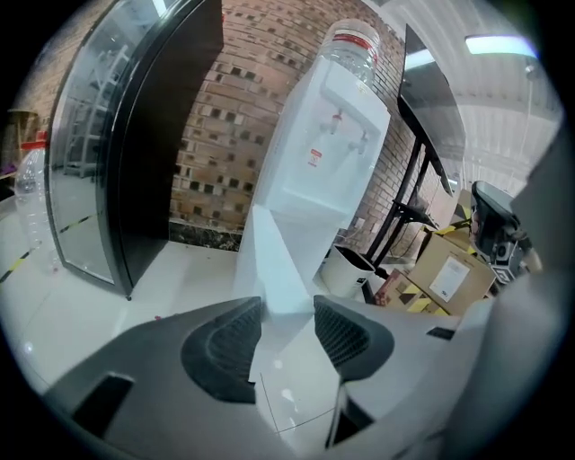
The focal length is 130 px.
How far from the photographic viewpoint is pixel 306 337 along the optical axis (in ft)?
1.557

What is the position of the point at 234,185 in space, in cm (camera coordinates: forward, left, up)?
(65.0, 27.6, 22.3)

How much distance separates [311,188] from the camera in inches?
15.26

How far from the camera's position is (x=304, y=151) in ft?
1.092

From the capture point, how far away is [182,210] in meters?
0.605

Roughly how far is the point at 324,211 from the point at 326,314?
366 millimetres

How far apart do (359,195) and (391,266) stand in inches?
74.13

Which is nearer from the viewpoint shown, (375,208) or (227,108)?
(227,108)

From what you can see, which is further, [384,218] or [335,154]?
[384,218]

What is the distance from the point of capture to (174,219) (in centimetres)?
60.5

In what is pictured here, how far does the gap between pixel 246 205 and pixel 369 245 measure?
128.8cm

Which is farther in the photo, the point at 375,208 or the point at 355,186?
the point at 375,208

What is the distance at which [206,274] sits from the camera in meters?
0.568

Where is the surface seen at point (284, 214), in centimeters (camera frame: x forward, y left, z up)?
(38.4, 1.0, 4.2)

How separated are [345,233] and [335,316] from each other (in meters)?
1.109

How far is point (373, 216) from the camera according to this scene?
44.56 inches

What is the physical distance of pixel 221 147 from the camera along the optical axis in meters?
0.552

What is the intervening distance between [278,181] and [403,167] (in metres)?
1.426

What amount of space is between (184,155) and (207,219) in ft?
1.130

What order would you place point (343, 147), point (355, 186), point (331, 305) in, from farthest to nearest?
point (355, 186), point (343, 147), point (331, 305)

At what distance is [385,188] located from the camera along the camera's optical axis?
41.03 inches

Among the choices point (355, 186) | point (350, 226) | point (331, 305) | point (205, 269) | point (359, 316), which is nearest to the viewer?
point (359, 316)

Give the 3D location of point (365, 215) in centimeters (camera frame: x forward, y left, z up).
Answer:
(108.8, -67.4, 12.0)
